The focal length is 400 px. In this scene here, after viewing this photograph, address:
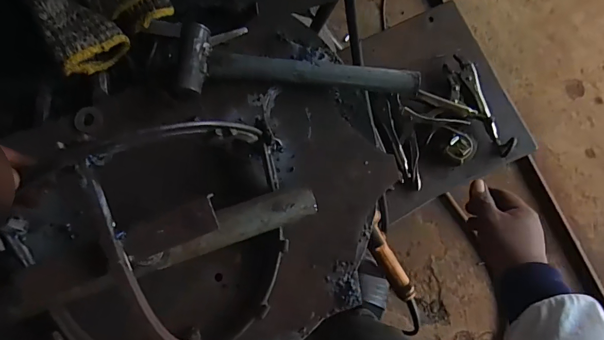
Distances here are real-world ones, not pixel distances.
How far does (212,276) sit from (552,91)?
4.526 ft

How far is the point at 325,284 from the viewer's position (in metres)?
0.384

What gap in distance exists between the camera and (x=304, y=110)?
1.390 feet

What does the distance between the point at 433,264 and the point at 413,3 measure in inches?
35.37

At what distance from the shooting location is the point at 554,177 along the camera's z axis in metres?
1.295

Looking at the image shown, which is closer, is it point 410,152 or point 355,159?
point 355,159

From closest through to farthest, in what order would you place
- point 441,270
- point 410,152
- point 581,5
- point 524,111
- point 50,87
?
point 50,87
point 410,152
point 441,270
point 524,111
point 581,5

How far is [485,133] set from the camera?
707 mm

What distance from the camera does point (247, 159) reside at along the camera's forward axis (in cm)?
41.1

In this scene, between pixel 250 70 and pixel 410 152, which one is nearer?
pixel 250 70

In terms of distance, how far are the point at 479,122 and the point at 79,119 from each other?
61.4 centimetres

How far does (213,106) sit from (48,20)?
0.536 ft

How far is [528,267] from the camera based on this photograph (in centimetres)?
39.3

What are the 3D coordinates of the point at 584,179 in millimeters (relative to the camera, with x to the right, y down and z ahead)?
(890, 28, 1275)

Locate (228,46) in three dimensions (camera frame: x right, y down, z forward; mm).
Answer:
(-79, -132, 429)

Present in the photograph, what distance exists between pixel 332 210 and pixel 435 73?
1.547ft

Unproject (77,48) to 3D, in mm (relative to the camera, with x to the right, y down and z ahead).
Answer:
(-212, -115, 382)

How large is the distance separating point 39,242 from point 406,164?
55.6 cm

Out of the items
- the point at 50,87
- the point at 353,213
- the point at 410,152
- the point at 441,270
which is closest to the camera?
the point at 353,213

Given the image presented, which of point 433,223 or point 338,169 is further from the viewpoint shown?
point 433,223

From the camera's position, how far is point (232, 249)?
39.2cm

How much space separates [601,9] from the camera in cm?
156.3

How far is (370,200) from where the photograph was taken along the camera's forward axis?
40.4 centimetres
